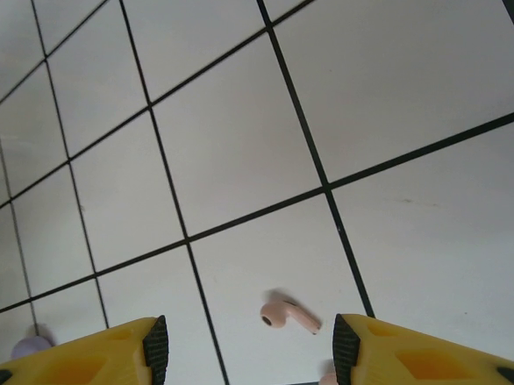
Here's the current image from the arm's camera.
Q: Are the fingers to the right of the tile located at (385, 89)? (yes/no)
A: no
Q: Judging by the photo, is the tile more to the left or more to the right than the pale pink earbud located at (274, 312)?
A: right
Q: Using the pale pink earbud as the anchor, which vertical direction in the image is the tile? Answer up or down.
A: up
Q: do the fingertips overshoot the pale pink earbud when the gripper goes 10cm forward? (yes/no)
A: yes
